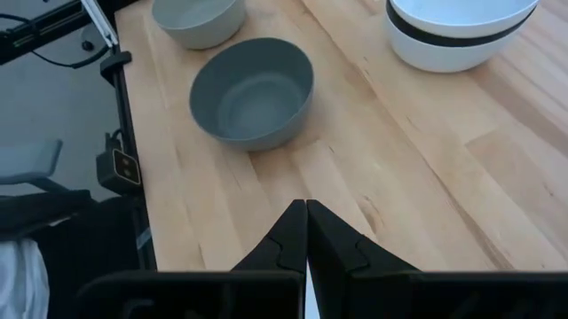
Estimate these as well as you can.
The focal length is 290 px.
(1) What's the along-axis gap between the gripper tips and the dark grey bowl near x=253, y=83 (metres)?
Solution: 0.341 m.
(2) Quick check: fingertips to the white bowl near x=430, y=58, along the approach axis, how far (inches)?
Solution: 10.5 in.
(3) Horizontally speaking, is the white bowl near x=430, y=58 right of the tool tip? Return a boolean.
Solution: True
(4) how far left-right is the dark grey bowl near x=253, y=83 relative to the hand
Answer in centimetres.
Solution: Left 5.4 cm.
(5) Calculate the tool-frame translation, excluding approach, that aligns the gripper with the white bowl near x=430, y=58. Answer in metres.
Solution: Right 0.165 m / up 0.051 m.
